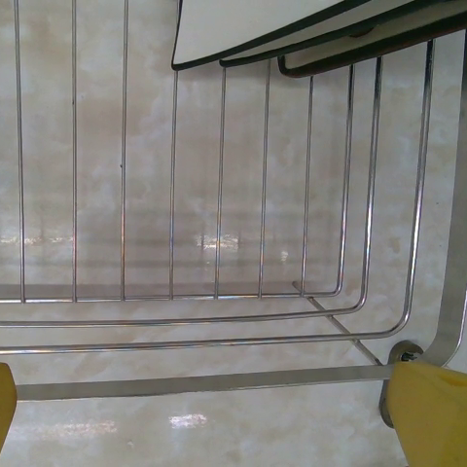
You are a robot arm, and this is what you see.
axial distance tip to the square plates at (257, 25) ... 14 centimetres
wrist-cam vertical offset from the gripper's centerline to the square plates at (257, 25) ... Up: 8 centimetres
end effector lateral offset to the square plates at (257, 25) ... Right: 3 centimetres
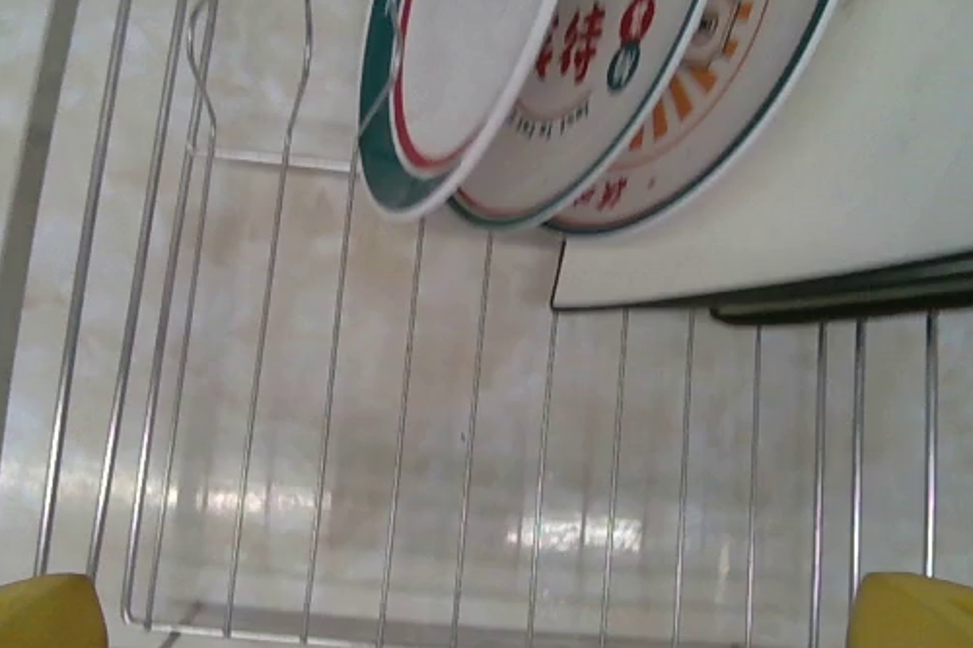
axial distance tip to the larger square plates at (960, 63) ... 13 centimetres
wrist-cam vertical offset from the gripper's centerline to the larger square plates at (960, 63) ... Up: 5 centimetres
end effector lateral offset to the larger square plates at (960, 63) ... Right: 12 centimetres
